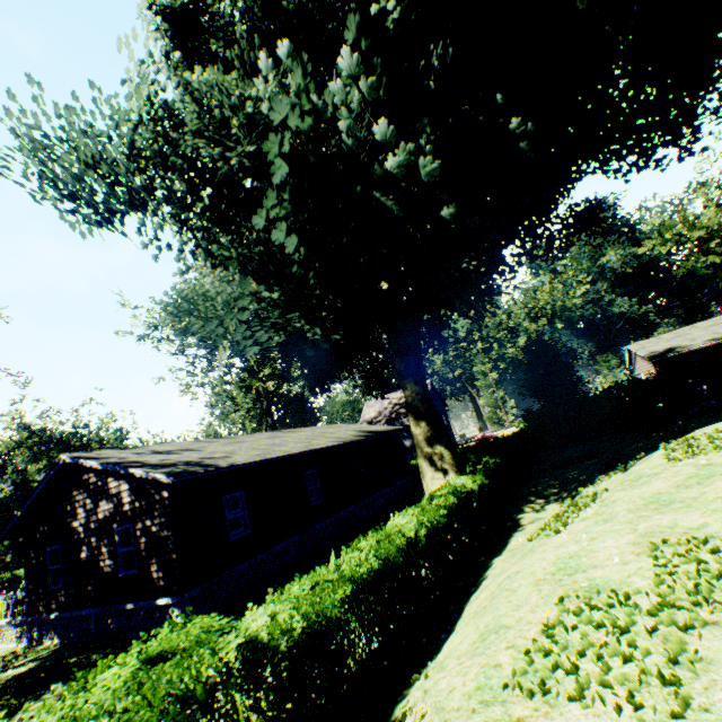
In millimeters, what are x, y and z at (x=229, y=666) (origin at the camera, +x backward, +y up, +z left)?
(-4547, -3844, 1655)

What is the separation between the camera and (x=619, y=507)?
5992 millimetres

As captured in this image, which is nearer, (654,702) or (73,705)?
(654,702)

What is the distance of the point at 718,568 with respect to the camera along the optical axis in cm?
367

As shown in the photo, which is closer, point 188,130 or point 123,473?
point 188,130

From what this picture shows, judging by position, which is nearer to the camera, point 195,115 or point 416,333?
point 195,115

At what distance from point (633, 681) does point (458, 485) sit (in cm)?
939

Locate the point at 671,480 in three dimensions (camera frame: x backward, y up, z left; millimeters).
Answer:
(-6094, -2009, -5246)

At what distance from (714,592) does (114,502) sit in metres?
15.8

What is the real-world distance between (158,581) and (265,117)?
553 inches

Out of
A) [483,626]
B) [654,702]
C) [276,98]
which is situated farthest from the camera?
[276,98]

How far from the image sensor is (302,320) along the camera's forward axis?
38.4ft

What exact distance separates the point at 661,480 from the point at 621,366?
3128 inches

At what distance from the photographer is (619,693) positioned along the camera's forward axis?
9.45 ft

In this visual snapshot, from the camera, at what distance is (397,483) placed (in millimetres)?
25828

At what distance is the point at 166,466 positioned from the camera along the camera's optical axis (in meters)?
12.2

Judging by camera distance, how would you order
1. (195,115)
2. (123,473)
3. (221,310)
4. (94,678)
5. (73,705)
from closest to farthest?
(73,705) < (94,678) < (195,115) < (123,473) < (221,310)

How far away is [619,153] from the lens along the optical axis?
1748 centimetres

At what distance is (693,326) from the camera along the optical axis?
35.8 meters

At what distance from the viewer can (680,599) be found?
345cm

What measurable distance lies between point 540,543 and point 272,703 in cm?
492

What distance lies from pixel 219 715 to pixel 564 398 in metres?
28.1

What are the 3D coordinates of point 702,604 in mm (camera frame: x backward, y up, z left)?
(-3318, -2235, -3137)
